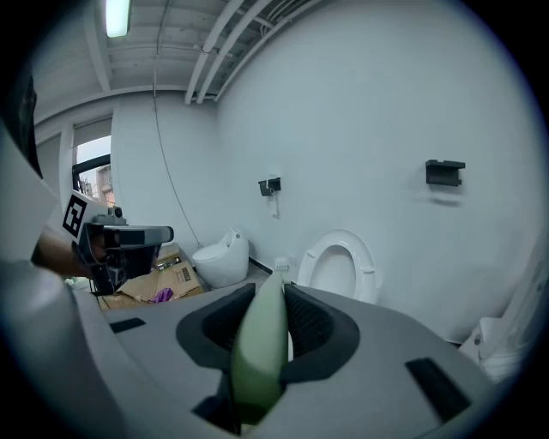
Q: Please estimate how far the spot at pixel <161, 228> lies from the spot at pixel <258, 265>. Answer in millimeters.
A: 1668 millimeters
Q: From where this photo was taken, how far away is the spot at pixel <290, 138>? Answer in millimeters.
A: 875 millimeters
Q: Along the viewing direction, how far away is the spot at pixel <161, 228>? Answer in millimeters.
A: 159 millimeters
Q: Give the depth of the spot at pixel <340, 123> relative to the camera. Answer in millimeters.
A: 601 millimeters
